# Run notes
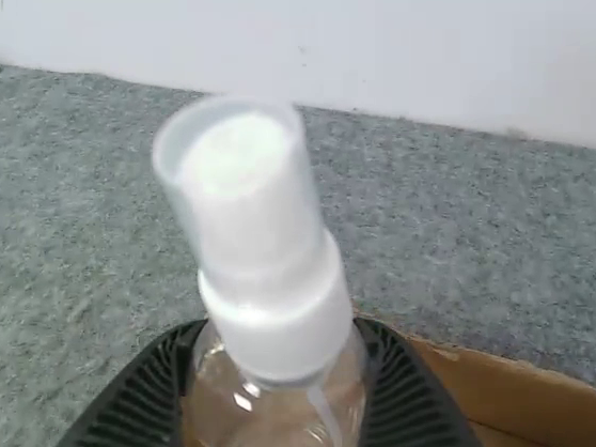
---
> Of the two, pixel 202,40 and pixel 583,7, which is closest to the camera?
pixel 583,7
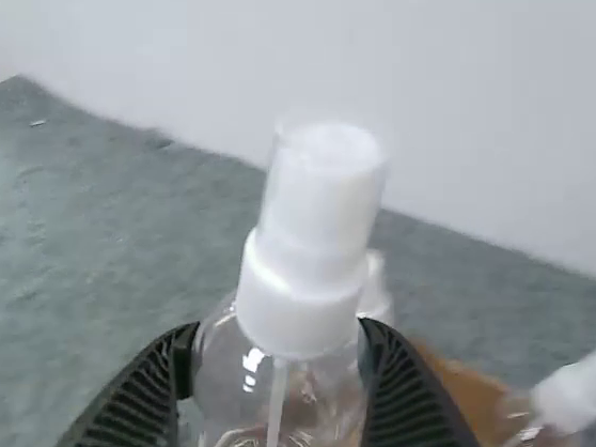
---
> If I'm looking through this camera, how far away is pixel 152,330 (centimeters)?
42.5 centimetres
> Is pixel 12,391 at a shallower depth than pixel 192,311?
yes
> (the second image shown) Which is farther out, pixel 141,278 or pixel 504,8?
pixel 141,278
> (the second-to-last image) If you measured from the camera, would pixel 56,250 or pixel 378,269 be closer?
pixel 378,269
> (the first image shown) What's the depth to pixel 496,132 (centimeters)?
28.1 centimetres
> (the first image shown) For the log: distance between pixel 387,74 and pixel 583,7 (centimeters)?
9.8 centimetres
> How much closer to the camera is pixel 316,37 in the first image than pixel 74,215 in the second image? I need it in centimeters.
25.9 centimetres
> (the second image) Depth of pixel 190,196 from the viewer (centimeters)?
57.3 centimetres
